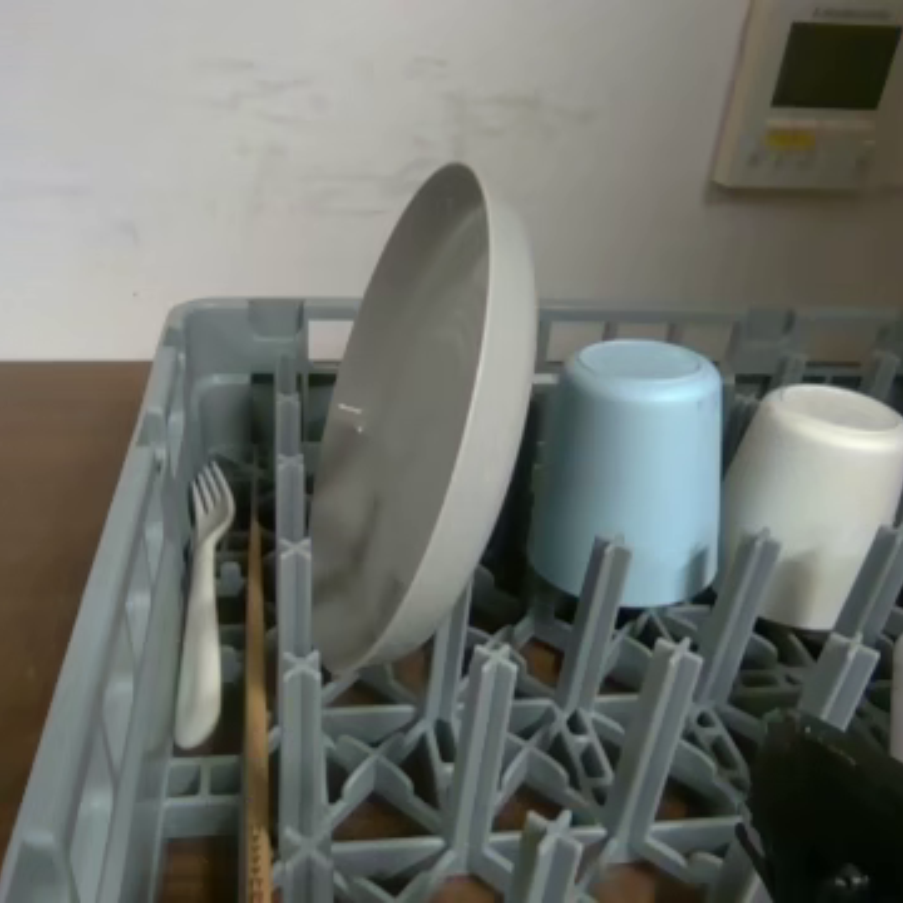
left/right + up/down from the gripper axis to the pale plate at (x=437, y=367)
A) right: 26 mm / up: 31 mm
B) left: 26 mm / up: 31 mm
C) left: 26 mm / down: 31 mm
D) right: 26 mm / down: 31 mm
D
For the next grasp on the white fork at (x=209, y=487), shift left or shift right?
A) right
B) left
B
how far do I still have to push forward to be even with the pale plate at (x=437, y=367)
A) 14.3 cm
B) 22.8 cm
B
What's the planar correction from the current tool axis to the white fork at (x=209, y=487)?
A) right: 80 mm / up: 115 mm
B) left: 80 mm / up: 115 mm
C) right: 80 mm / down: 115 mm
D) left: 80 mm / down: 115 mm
D
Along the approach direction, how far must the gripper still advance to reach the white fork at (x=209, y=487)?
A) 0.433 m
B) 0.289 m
B
